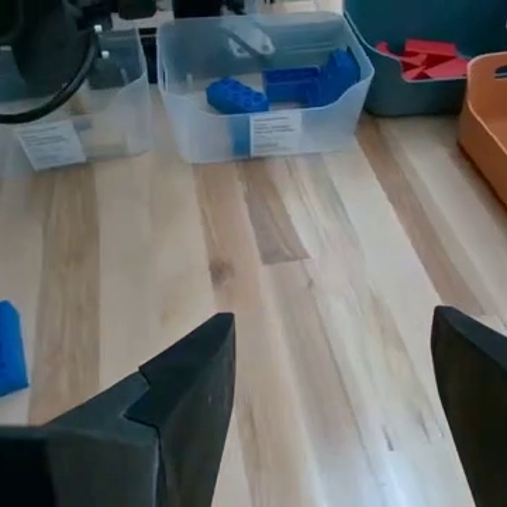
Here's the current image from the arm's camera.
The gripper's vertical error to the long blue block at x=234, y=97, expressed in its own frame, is 42 millimetres up.
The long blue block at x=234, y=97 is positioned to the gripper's left.
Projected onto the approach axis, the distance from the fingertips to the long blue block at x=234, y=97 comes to 415 millimetres.
